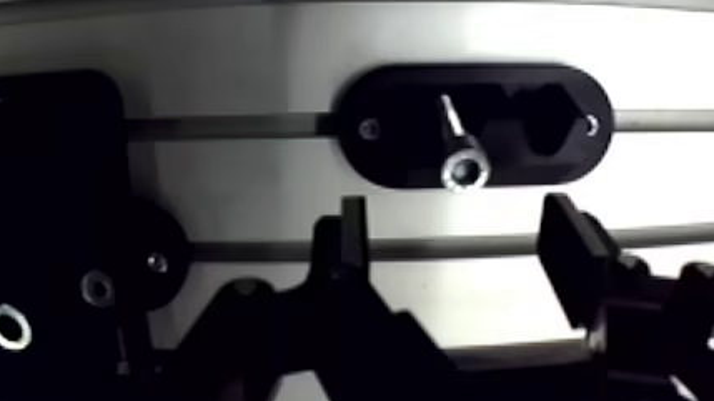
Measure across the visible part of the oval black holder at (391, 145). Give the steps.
Physical span ≈ 11.2 cm
Opposite edges: (322, 126), (614, 126)
Span in pixels = 614 - 322 = 292 px
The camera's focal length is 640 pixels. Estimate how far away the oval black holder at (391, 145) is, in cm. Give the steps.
Depth = focal length × physical span / span in pixels = 640 × 11.2 / 292 = 24.5 cm
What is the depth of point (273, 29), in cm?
23.0
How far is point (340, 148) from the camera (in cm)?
23.9
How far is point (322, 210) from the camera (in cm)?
24.5
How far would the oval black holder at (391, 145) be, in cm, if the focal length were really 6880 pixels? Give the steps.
Depth = focal length × physical span / span in pixels = 6880 × 11.2 / 292 = 263.9 cm
